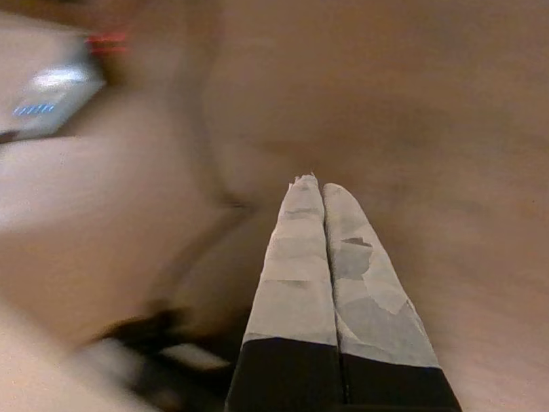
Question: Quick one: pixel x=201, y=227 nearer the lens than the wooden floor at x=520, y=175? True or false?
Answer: false

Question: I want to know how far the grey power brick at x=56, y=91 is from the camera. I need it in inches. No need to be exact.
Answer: 33 inches

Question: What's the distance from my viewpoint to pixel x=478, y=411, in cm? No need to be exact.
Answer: 56 centimeters

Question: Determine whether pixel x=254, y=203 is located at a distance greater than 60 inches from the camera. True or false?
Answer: false

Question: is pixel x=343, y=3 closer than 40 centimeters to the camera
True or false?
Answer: false

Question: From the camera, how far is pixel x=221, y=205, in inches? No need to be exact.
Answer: 29 inches

